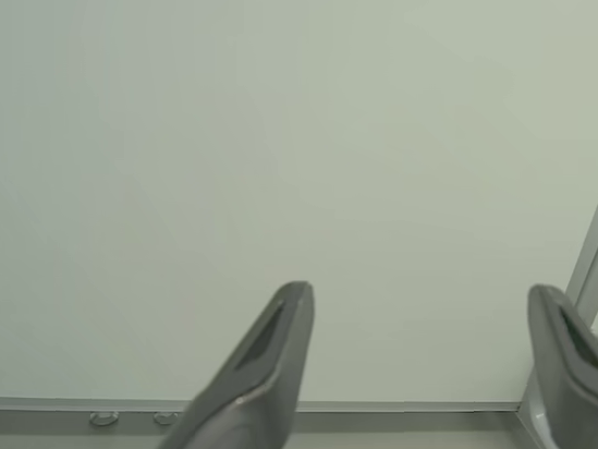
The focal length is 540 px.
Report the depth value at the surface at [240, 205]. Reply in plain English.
Approximately 66.5 cm.

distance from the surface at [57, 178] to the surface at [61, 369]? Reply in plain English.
It's about 25.1 cm.

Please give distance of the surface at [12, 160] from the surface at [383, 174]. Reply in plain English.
Approximately 40.1 cm.

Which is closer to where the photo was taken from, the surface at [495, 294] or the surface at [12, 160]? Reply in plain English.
The surface at [12, 160] is closer.

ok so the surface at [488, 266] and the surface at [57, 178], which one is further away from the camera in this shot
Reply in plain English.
The surface at [488, 266], by depth.

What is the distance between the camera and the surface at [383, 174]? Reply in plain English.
Maybe 66.9 cm.

